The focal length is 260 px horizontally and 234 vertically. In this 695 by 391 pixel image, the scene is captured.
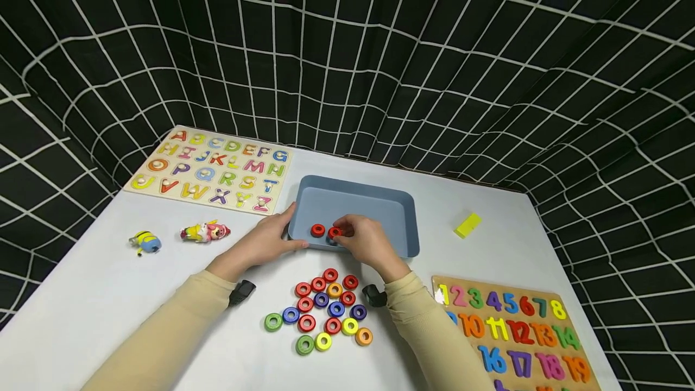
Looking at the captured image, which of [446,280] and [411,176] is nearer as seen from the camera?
[446,280]

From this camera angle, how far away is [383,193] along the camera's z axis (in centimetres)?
62.7

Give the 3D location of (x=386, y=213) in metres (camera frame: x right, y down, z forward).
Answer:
(0.105, 0.047, 0.603)

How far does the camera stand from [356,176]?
2.118 ft

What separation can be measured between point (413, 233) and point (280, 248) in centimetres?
30.4

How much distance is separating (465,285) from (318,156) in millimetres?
468

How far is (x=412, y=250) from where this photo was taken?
56.1cm

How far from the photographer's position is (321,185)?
60.9cm

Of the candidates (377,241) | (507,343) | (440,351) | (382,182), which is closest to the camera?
(440,351)

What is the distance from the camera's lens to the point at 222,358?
401mm

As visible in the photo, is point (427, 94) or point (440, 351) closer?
point (440, 351)

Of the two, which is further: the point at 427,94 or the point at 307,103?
the point at 307,103

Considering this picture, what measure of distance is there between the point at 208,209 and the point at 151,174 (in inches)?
6.13

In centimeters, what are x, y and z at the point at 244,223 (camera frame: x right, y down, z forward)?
(-19.8, 6.4, 52.5)

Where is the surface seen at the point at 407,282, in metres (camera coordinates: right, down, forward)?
(0.098, 0.143, 0.380)

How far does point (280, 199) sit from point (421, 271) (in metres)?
0.35

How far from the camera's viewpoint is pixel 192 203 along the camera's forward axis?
0.53m

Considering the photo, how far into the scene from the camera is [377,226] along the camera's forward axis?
17.59 inches

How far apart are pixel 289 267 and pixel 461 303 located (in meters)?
0.34

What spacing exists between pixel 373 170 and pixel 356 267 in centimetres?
29.4

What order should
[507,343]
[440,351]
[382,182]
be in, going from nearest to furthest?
[440,351] → [507,343] → [382,182]

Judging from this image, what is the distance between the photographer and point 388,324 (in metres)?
0.46

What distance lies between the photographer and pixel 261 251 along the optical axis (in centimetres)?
39.6
